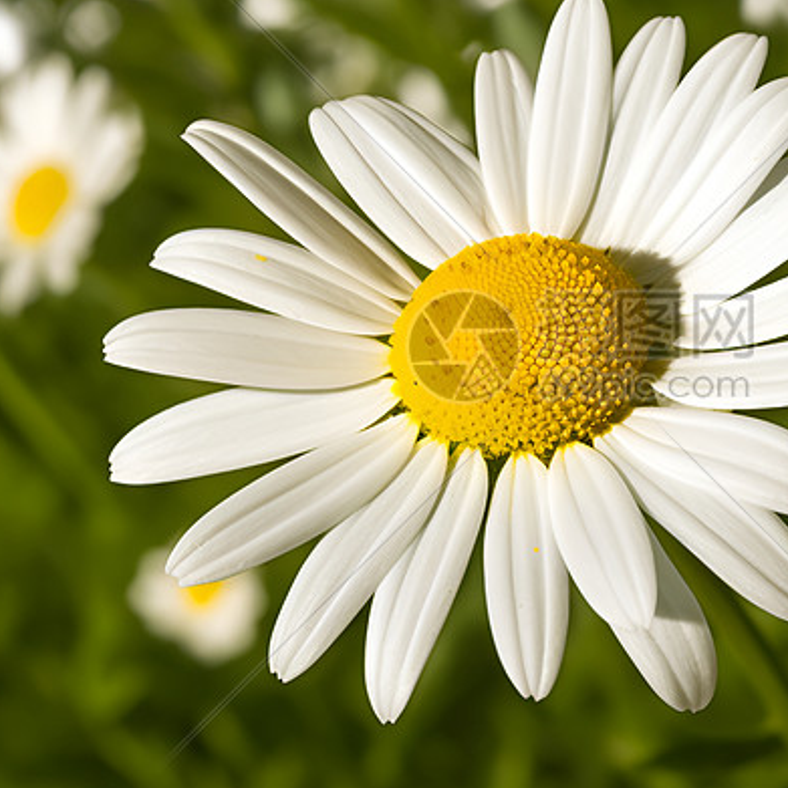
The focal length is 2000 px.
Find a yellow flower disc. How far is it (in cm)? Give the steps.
Position in the image: (520, 345)
Edge pixels: (394, 373), (645, 319)
Span in pixels = sqrt((645 - 394)^2 + (373 - 319)^2) = 257 px
Real span ≈ 1.6 cm
Depth = focal length * real span / span in pixels = 2000 * 1.6 / 257 = 12.5 cm
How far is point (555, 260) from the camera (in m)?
0.13
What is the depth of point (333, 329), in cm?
13.4
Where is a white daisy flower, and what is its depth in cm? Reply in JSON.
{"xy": [529, 353], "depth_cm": 12.6}
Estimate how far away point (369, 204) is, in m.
0.13
